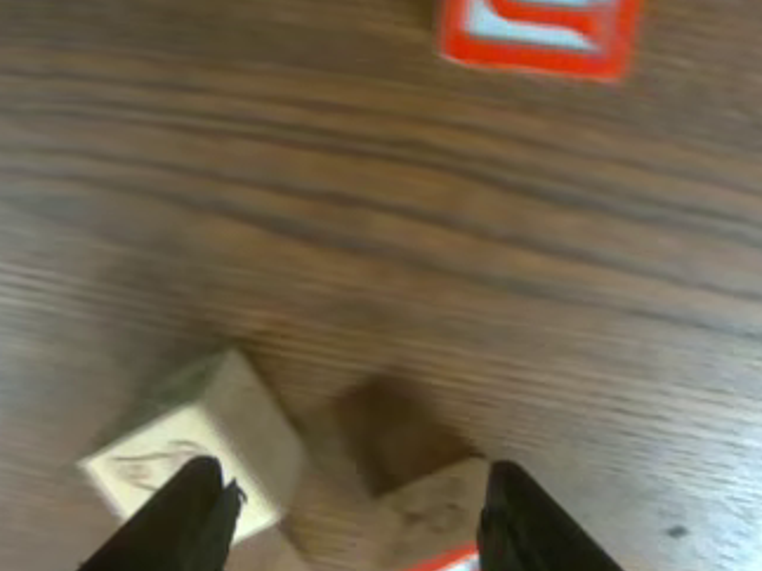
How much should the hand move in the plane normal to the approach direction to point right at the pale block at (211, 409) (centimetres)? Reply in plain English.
Aligning the claw with the pale block at (211, 409) in the gripper's frame takes 2.8 cm to the left and 2.6 cm down.
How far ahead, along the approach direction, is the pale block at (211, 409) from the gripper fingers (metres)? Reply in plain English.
Only counting the approach direction, the pale block at (211, 409) is forward of the fingertip plane by 0.050 m.
